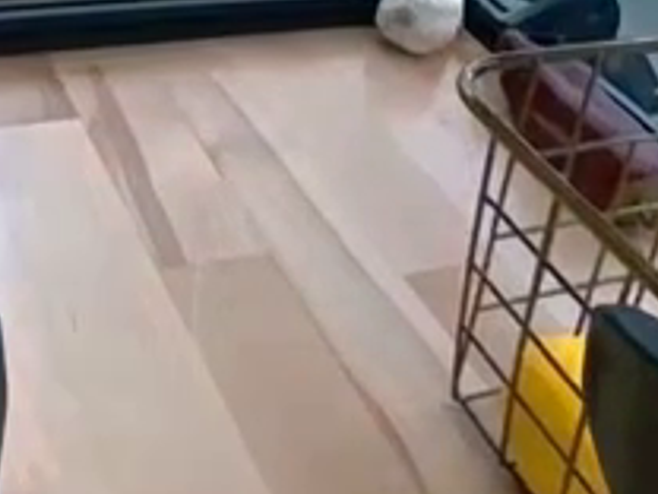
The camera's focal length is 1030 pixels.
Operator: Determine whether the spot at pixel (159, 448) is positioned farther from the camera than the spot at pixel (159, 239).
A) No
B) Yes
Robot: A
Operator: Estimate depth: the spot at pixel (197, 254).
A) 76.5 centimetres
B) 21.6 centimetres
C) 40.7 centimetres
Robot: C
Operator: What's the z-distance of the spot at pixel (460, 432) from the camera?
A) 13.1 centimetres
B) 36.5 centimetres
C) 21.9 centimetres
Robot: B
